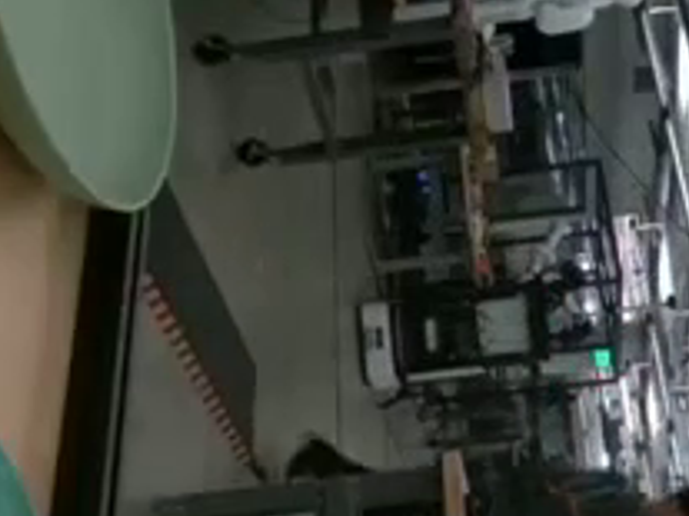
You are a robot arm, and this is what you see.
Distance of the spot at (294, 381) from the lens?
3.78 m

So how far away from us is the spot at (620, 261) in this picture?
4.05 m

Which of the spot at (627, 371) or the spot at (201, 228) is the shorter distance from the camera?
The spot at (201, 228)

